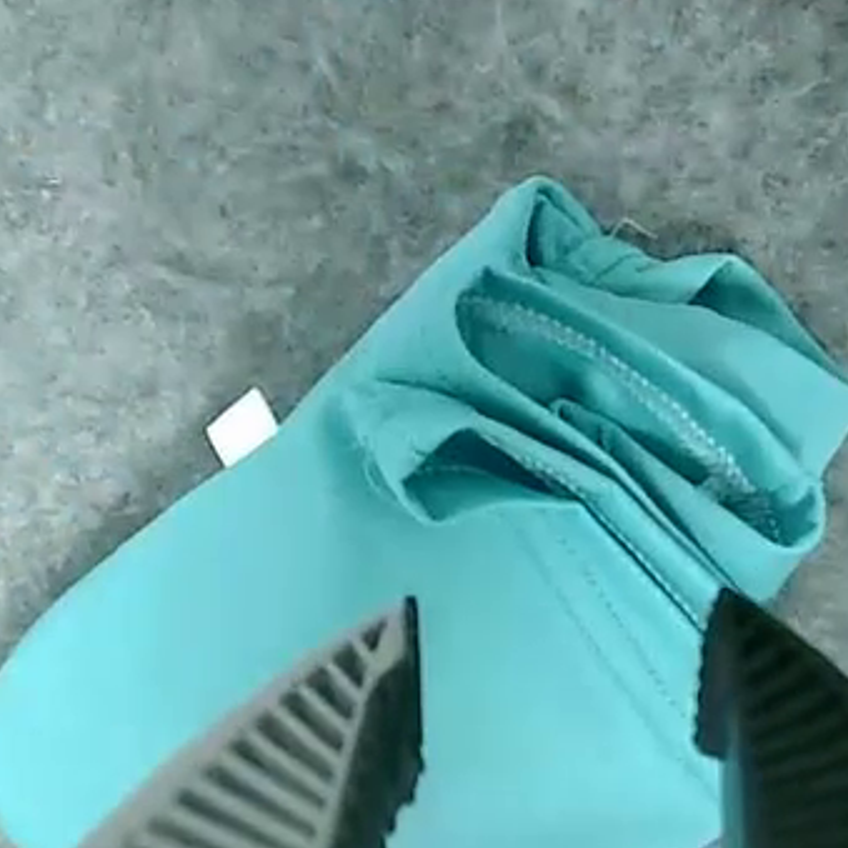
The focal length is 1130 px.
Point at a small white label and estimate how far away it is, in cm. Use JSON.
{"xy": [248, 424], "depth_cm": 24.2}
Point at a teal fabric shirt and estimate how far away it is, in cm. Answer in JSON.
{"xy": [581, 434], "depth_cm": 20.7}
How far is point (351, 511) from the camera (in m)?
0.220
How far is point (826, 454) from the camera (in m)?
0.209
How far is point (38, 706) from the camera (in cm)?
23.2
